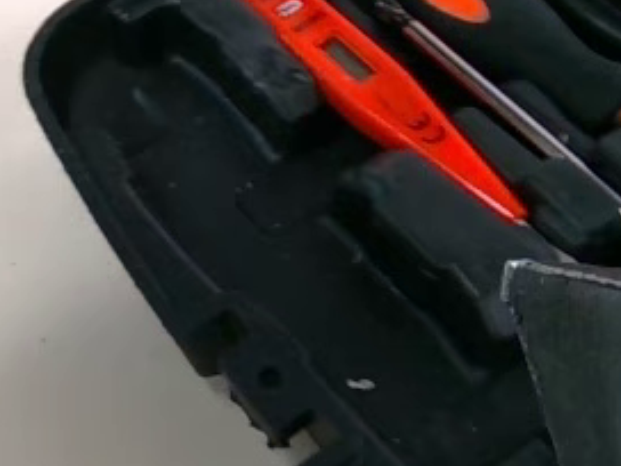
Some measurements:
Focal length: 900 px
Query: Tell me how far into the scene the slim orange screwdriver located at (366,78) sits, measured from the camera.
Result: 9.0 inches.
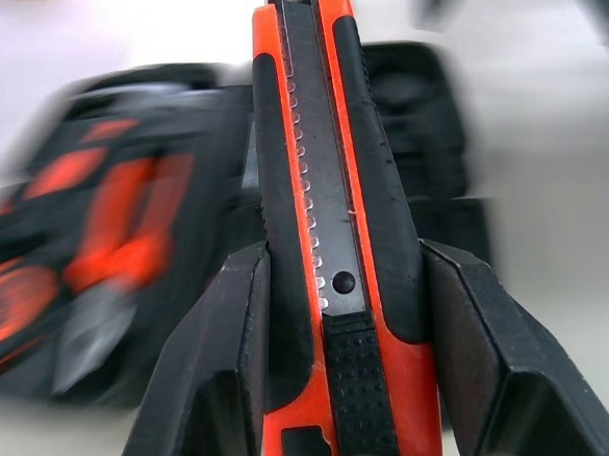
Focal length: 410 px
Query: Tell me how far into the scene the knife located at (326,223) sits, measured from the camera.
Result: 3.6 inches.
